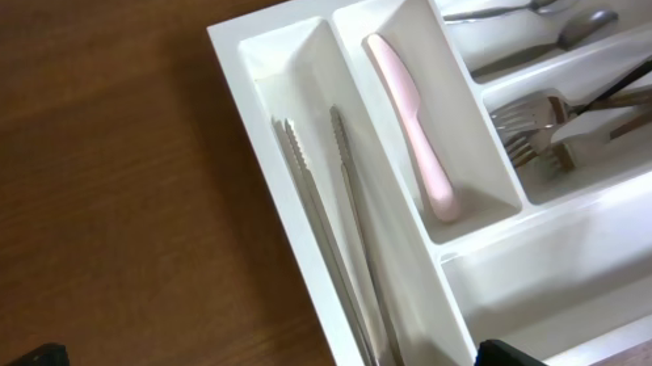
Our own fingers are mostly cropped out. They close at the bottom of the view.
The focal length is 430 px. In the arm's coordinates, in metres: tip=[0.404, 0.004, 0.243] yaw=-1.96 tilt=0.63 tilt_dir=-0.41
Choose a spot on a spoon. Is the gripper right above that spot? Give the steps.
Spoon: pixel (546, 3)
Where the gripper would land: (269, 309)
Offset right in the image ≈ 0.250 m
Offset up in the image ≈ 0.276 m
Image right, in the arm's axes = (cos(yaw), sin(yaw)) = (cos(-1.96), sin(-1.96)) = (-0.379, -0.925)
Image up, in the arm's axes = (-sin(yaw), cos(yaw)) = (0.925, -0.379)
Move = offset right × image right + offset up × image up = 0.250 × (-0.379, -0.925) + 0.276 × (0.925, -0.379) = (0.161, -0.336) m
Target = tip + move = (0.404, 0.004) + (0.161, -0.336) = (0.565, -0.332) m
Length of the move = √(0.161² + (-0.336)²) = 0.373 m
Lined up (within 0.02 m)? 0.373 ≥ 0.02, so no
